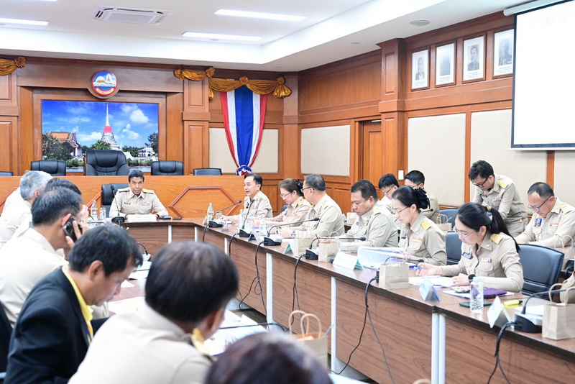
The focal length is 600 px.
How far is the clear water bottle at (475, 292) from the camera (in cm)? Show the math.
Edges: (477, 277), (476, 313)
True size ≈ 15.1 cm
Size in the image = √((477 − 476)² + (313 − 277)²) = 36 px
Depth = focal length × true size / size in the image = 600 × 15.1 / 36 = 251.7 cm
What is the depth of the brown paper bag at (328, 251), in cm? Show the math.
Edges: (328, 238), (328, 262)
True size ≈ 15.1 cm
Size in the image = 262 − 238 = 24 px
Depth = focal length × true size / size in the image = 600 × 15.1 / 24 = 377.5 cm
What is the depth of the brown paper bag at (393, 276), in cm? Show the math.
Edges: (378, 276), (409, 276)
True size ≈ 15.4 cm
Size in the image = 409 − 378 = 31 px
Depth = focal length × true size / size in the image = 600 × 15.4 / 31 = 298.1 cm
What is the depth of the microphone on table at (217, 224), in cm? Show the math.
Edges: (239, 200), (212, 227)
True size ≈ 37.5 cm
Size in the image = √((239 − 212)² + (227 − 200)²) = 38 px
Depth = focal length × true size / size in the image = 600 × 37.5 / 38 = 592.1 cm
